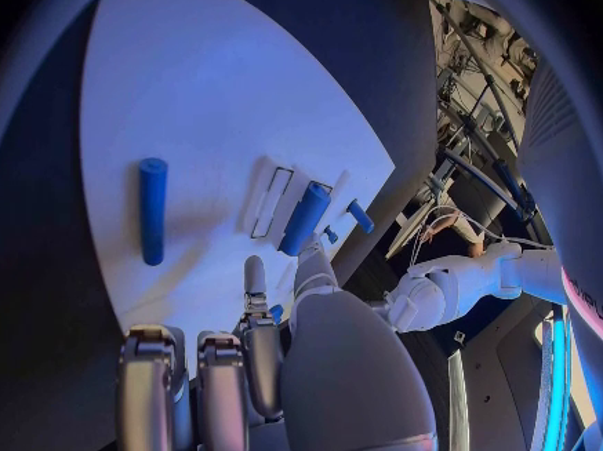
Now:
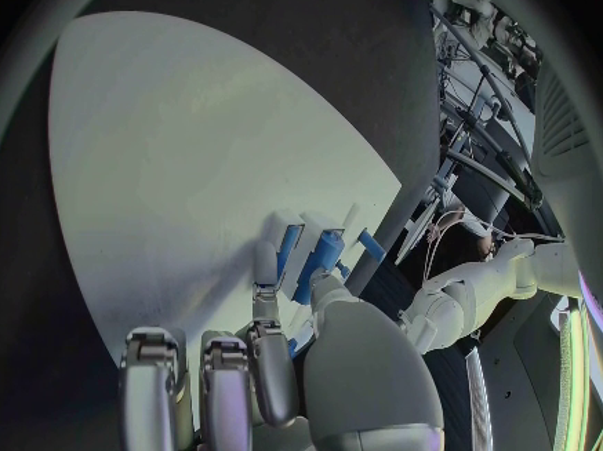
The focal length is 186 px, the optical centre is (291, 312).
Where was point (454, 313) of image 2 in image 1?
[436, 298]
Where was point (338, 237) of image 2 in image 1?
[326, 194]
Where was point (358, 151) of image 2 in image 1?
[350, 118]
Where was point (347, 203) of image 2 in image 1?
[337, 167]
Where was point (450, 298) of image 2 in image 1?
[433, 283]
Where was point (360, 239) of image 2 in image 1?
[350, 209]
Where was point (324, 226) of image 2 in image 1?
[313, 178]
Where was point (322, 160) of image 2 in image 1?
[315, 118]
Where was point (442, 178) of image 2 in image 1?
[438, 179]
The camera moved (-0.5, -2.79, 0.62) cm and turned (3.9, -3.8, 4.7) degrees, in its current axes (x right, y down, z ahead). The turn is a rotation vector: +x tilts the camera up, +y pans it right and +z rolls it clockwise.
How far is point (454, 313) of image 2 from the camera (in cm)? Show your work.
Match in image 1: (436, 298)
Lens distortion: too large to triangulate
Depth by eye ≈ 27.6 cm
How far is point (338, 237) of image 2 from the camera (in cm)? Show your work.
Match in image 1: (326, 194)
Lens distortion: too large to triangulate
Depth by eye ≈ 15.0 cm
